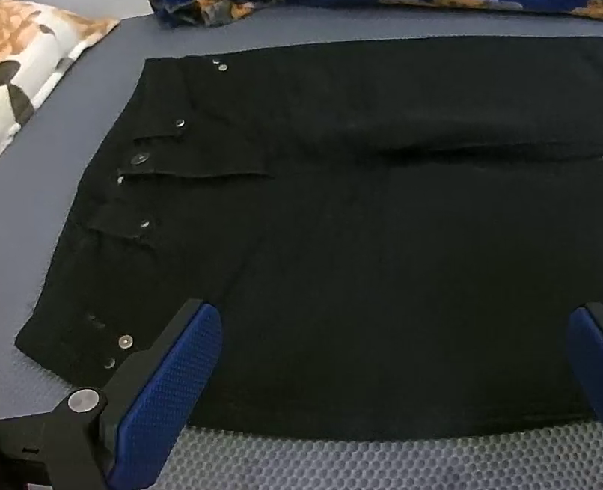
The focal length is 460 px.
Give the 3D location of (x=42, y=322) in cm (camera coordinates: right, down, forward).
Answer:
(-19.5, 6.3, 30.2)

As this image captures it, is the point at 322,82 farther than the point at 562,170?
Yes

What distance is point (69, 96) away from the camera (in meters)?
0.51

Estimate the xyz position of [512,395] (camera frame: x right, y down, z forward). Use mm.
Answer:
(113, 88, 229)

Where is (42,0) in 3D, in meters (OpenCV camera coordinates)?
(-0.516, -0.421, 0.680)

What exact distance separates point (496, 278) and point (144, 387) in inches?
9.49

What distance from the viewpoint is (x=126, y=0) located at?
0.66 m

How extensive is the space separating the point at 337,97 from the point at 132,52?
32.3cm

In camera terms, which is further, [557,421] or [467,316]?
[467,316]

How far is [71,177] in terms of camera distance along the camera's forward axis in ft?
1.36

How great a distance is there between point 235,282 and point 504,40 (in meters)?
0.38

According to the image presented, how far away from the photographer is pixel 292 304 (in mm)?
287

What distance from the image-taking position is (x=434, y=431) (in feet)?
0.75

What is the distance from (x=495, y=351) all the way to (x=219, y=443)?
168mm

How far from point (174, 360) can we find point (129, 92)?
46.7 cm

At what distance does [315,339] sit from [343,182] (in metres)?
0.12

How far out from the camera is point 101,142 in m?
0.44

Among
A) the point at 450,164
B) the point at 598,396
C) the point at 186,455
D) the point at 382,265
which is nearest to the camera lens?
the point at 598,396

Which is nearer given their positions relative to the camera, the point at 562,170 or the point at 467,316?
the point at 467,316

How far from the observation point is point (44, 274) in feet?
1.14

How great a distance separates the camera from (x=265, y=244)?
316 mm

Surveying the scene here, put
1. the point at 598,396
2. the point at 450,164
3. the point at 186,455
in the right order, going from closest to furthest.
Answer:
the point at 598,396 < the point at 186,455 < the point at 450,164

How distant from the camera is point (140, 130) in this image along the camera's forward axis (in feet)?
1.33
